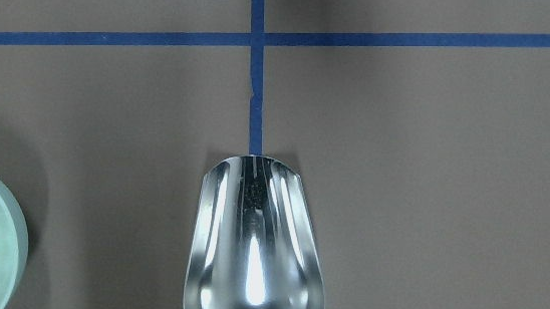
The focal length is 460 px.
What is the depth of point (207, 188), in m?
0.349
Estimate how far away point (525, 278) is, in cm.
34.9
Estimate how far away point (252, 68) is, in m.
0.357
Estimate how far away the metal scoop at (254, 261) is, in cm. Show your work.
Actual span ≈ 9.5 cm
Edges: (189, 261), (318, 261)
Span in pixels = 318 - 189 = 129 px
Distance from the camera = focal length · actual span / span in pixels = 460 · 9.5 / 129 = 33.9 cm
